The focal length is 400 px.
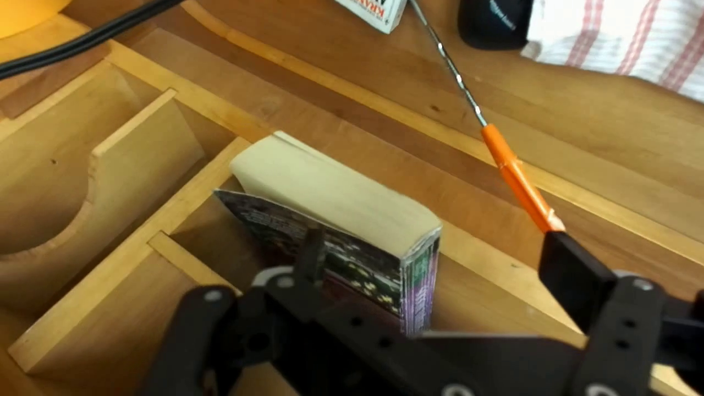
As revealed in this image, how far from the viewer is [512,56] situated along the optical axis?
282mm

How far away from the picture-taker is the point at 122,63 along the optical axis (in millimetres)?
291

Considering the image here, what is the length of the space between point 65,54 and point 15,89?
0.110m

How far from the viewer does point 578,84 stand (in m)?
0.269

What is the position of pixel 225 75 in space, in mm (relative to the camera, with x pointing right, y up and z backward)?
(-153, 147, -477)

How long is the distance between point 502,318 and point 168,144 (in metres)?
0.249

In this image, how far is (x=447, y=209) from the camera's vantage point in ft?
1.188

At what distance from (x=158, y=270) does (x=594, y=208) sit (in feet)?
1.044

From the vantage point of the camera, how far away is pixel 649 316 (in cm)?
9.0

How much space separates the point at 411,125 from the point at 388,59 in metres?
0.063

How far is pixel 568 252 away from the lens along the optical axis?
138mm

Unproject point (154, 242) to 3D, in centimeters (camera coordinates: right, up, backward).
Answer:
(-10.6, -2.3, -21.4)

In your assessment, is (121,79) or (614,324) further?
(121,79)

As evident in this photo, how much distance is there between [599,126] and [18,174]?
402 mm

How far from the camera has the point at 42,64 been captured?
0.185m

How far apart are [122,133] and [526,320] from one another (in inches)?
10.44

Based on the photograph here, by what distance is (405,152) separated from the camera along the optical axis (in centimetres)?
39.6

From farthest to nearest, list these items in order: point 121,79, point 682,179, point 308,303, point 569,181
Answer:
point 569,181
point 121,79
point 682,179
point 308,303

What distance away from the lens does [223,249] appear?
0.855ft

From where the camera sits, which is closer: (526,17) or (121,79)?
(526,17)

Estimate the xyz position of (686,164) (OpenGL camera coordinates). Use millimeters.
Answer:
(218, 24, -267)

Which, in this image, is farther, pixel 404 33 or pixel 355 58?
pixel 355 58

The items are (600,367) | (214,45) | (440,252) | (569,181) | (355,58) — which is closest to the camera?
(600,367)
